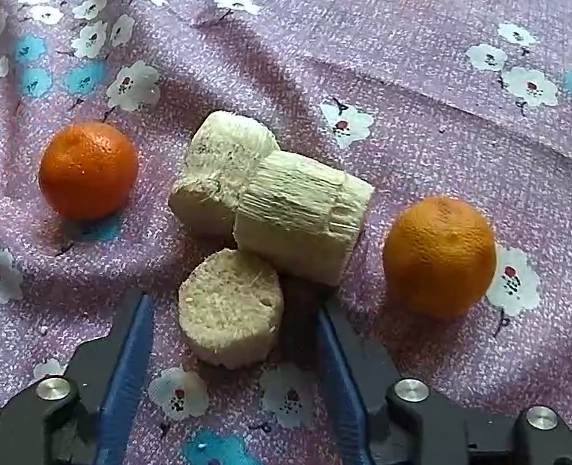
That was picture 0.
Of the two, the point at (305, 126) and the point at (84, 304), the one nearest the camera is the point at (84, 304).
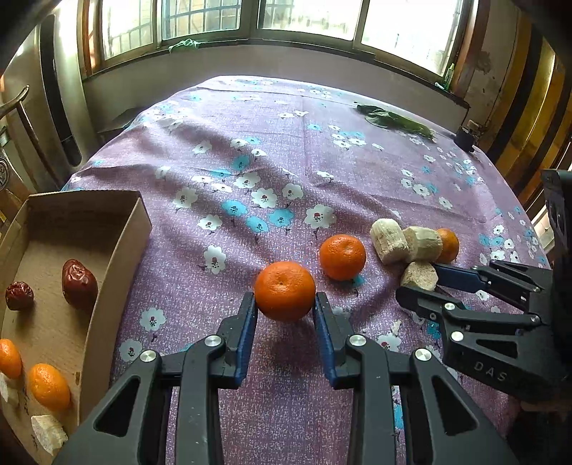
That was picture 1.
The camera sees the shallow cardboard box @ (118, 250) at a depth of 4.3 in.
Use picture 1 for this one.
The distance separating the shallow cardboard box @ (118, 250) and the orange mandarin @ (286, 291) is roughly 4.2 in.
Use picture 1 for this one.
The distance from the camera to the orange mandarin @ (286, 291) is 4.3 in.
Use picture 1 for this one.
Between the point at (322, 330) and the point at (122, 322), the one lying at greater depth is the point at (122, 322).
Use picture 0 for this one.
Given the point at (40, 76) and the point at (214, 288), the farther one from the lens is the point at (40, 76).
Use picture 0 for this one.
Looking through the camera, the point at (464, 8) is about 7.7 in away.
